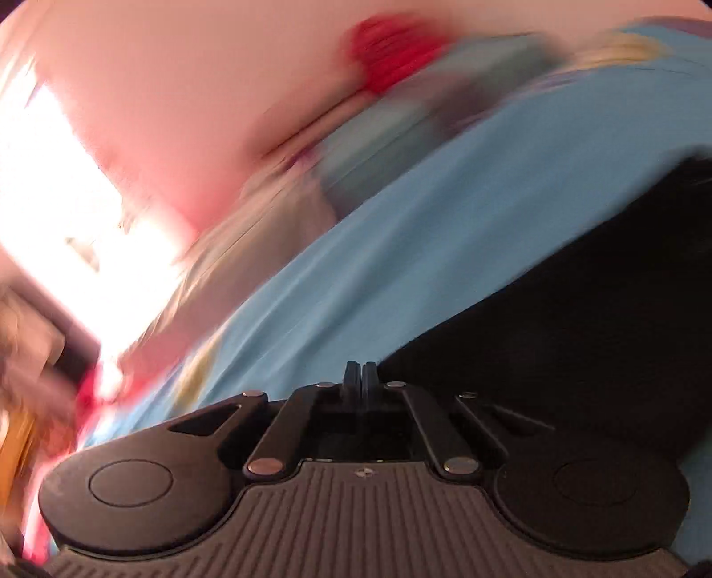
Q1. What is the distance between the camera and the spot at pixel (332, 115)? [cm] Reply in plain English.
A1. From the lens, the spot at pixel (332, 115) is about 98.1 centimetres away.

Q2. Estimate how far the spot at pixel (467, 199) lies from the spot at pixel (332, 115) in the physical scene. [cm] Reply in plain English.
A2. From the spot at pixel (332, 115) to the spot at pixel (467, 199) it is 92.7 centimetres.

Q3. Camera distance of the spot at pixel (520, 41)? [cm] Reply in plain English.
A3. In camera coordinates, the spot at pixel (520, 41) has a depth of 58.0 centimetres.

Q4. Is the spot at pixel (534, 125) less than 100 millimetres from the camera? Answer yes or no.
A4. No.

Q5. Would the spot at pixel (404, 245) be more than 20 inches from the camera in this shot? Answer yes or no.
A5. No.

